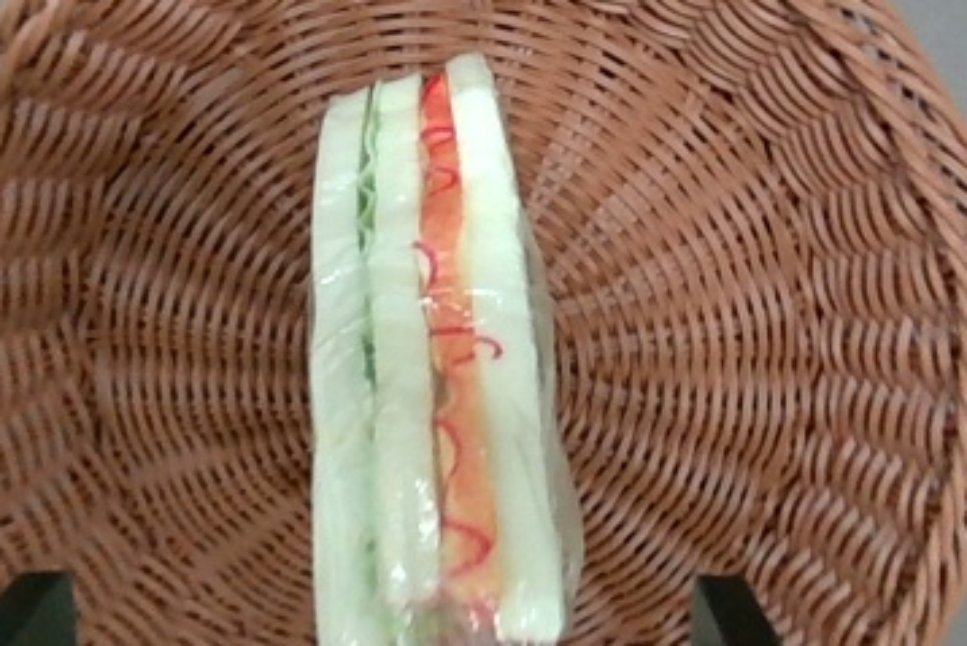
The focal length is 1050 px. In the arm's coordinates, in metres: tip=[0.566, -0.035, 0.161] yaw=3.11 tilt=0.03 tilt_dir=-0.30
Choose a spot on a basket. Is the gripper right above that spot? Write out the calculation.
Basket: pixel (114, 185)
Going straight down, the gripper lands at: (413, 484)
Offset right in the picture ~ -0.095 m
Offset up in the picture ~ 0.050 m
Picture right, in the arm's axes = (cos(yaw), sin(yaw)) = (cos(3.11), sin(3.11)) = (-1.000, 0.032)
Picture up, in the arm's axes = (-sin(yaw), cos(yaw)) = (-0.032, -1.000)
Move = offset right * picture right + offset up * picture up = -0.095 * (-1.000, 0.032) + 0.050 * (-0.032, -1.000) = (0.093, -0.053) m
Goal = tip + move = (0.566, -0.035) + (0.093, -0.053) = (0.659, -0.088) m
Distance to move = sqrt(0.093**2 + (-0.053)**2) = 0.107 m
Lined up (within 0.02 m)? 0.107 >= 0.02, so no
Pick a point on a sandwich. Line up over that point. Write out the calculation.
Sandwich: pixel (425, 414)
Going straight down, the gripper lands at: (413, 484)
Offset right in the picture ~ 0.003 m
Offset up in the picture ~ 0.011 m
Picture right, in the arm's axes = (cos(yaw), sin(yaw)) = (cos(3.11), sin(3.11)) = (-1.000, 0.032)
Picture up, in the arm's axes = (-sin(yaw), cos(yaw)) = (-0.032, -1.000)
Move = offset right * picture right + offset up * picture up = 0.003 * (-1.000, 0.032) + 0.011 * (-0.032, -1.000) = (-0.003, -0.011) m
Goal = tip + move = (0.566, -0.035) + (-0.003, -0.011) = (0.563, -0.046) m
Distance to move = sqrt((-0.003)**2 + (-0.011)**2) = 0.011 m
Lined up already (within 0.02 m)? 0.011 < 0.02, so yes
